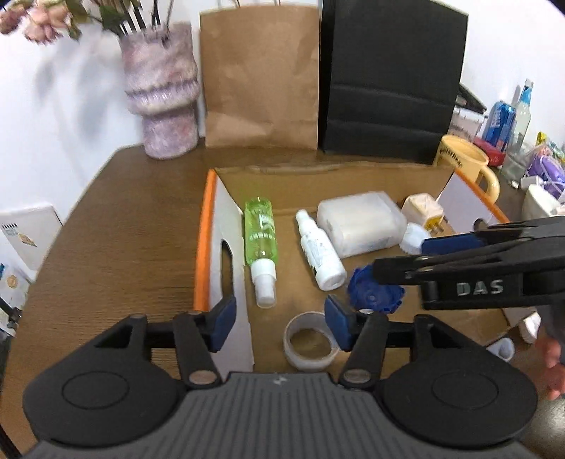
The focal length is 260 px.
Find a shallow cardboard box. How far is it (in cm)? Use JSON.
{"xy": [318, 184], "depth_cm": 30.3}
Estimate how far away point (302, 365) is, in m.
0.18
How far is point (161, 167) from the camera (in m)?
0.41
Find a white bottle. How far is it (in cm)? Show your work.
Pixel: (320, 254)
Endpoints: (304, 255), (331, 243)
Size in the image = sqrt((331 - 304)^2 + (255 - 243)^2) = 30 px
Physical size: about 2.9 cm
Depth = focal length * physical size / size in the image = 260 * 2.9 / 30 = 25.1 cm
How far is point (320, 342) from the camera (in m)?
0.21
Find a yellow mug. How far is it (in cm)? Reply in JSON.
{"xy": [466, 159], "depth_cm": 33.4}
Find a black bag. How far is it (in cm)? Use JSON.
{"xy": [392, 78], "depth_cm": 35.7}
